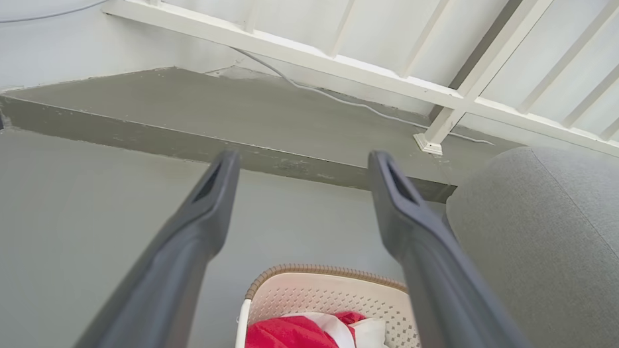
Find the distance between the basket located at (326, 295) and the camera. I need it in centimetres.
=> 51.3 centimetres.
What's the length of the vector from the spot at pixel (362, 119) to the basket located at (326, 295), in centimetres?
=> 56.2 centimetres.
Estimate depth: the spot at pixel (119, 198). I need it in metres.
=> 0.570 metres.
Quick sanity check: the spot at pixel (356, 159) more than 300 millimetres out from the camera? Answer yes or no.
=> Yes.
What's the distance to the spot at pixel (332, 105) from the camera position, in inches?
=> 36.9 inches.
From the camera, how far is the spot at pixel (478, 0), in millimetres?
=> 905 millimetres.
